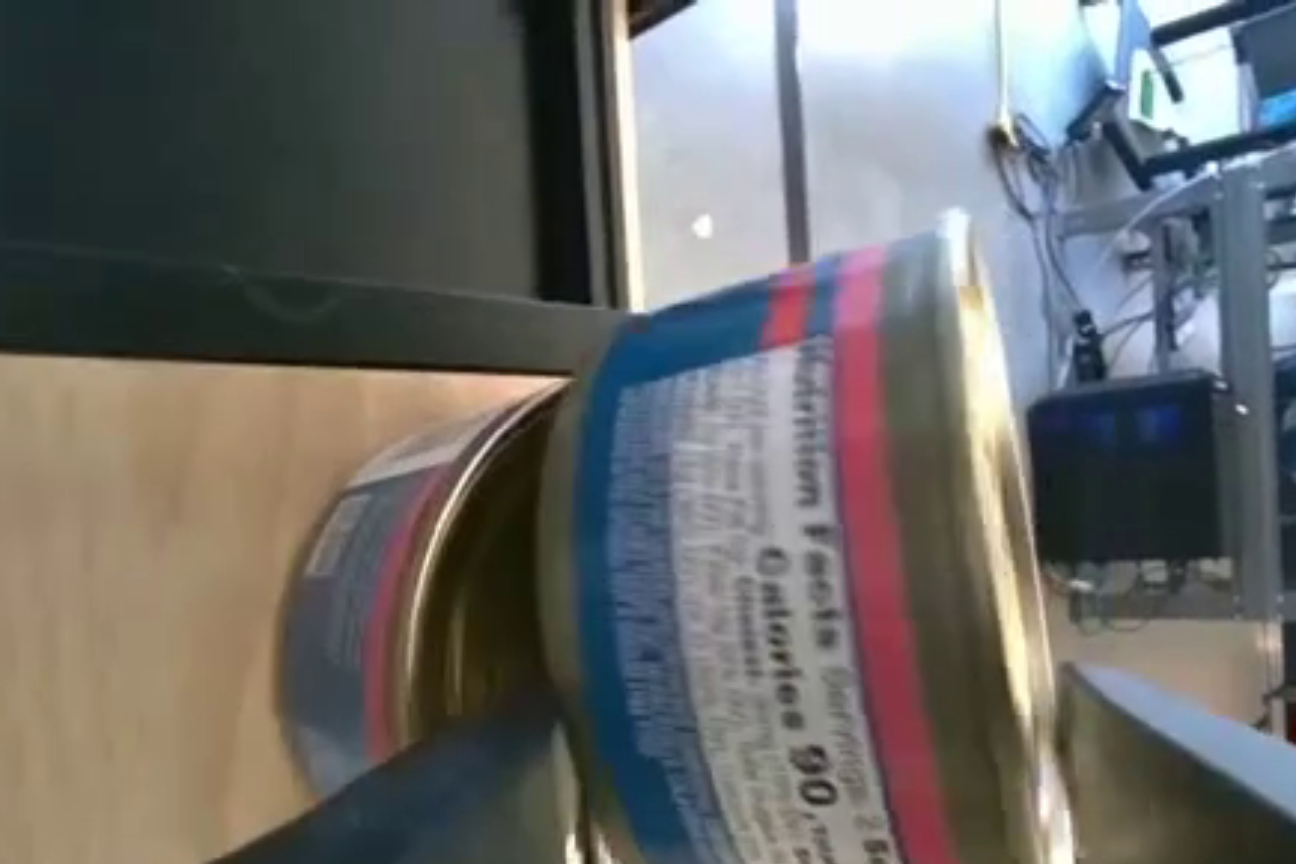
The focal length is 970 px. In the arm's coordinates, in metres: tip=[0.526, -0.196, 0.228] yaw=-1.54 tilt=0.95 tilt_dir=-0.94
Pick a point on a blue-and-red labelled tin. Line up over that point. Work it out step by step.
Blue-and-red labelled tin: pixel (796, 600)
Spot straight below the gripper: (828, 702)
Offset right in the picture ≈ -0.016 m
Offset up in the picture ≈ 0.010 m
Picture right, in the arm's axes = (cos(yaw), sin(yaw)) = (cos(-1.54), sin(-1.54)) = (0.031, -1.000)
Picture up, in the arm's axes = (-sin(yaw), cos(yaw)) = (1.000, 0.031)
Move = offset right · picture right + offset up · picture up = -0.016 · (0.031, -1.000) + 0.010 · (1.000, 0.031) = (0.010, 0.016) m
Goal = tip + move = (0.526, -0.196) + (0.010, 0.016) = (0.536, -0.180) m
Length of the move = √(0.010² + 0.016²) = 0.019 m
Lined up before the move (within 0.02 m)? 0.019 < 0.02, so yes
